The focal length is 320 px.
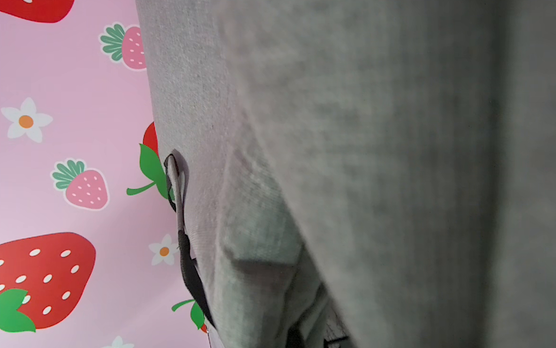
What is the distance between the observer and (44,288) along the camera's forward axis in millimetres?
545

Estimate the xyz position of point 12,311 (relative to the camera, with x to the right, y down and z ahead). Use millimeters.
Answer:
(-455, 219, 527)

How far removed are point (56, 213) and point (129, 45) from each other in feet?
0.97

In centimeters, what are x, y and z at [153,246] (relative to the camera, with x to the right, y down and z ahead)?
(-24.9, 13.4, 62.6)

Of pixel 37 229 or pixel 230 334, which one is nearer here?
pixel 230 334

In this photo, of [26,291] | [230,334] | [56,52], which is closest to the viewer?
[230,334]

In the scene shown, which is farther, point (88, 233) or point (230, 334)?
point (88, 233)

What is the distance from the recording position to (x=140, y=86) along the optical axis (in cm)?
55.8

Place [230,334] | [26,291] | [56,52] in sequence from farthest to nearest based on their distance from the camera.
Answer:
[26,291]
[56,52]
[230,334]

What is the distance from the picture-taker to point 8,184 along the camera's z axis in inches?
19.32

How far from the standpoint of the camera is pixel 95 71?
20.46 inches

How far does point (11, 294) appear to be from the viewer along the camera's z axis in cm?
52.2

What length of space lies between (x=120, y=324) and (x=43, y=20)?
523 millimetres

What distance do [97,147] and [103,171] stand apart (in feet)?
0.13

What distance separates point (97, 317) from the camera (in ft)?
1.97

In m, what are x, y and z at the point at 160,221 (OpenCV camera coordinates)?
(-0.234, 0.088, 0.624)

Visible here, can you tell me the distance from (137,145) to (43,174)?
152 millimetres

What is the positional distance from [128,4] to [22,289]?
0.48 m

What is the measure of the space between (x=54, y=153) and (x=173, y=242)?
260mm

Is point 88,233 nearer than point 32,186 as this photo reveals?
No

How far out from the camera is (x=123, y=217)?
1.925ft

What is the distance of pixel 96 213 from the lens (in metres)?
0.56

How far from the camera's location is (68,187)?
53.2cm
